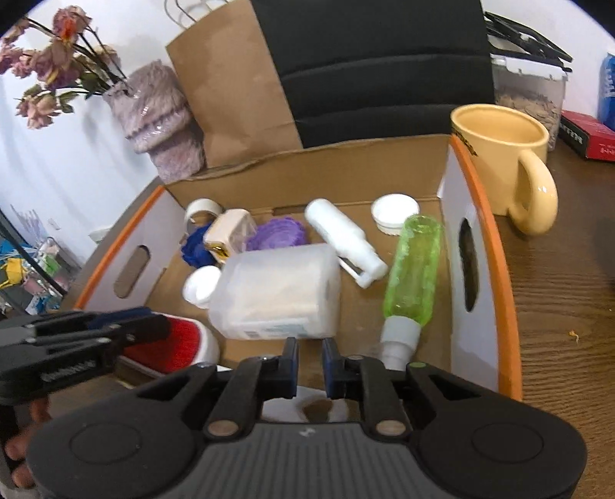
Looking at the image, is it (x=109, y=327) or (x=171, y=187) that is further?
(x=171, y=187)

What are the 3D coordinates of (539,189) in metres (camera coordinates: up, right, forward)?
(0.064, 0.169, 0.151)

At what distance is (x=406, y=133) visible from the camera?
30.5cm

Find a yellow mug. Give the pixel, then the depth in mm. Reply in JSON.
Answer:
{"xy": [504, 161], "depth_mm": 174}

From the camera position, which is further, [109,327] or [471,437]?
[109,327]

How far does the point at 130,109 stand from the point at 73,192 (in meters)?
0.791

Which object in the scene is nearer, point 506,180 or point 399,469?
point 399,469

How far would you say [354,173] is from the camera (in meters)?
0.256

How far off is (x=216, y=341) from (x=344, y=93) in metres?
0.306

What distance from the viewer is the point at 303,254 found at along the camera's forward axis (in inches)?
7.91

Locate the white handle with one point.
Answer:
[308,407]

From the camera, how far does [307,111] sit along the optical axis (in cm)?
32.6

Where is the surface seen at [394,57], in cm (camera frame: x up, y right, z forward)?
(24.2, 9.4, 23.5)

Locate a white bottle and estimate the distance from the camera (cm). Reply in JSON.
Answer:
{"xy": [342, 238], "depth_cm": 22.5}

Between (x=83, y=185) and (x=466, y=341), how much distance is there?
1.166m

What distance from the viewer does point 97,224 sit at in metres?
0.961

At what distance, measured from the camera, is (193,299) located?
249mm

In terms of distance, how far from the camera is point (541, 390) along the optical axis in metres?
0.124

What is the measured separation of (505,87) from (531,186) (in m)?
0.177

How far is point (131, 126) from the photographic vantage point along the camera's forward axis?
38.0cm

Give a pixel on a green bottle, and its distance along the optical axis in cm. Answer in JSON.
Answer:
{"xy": [415, 276], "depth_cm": 18.2}
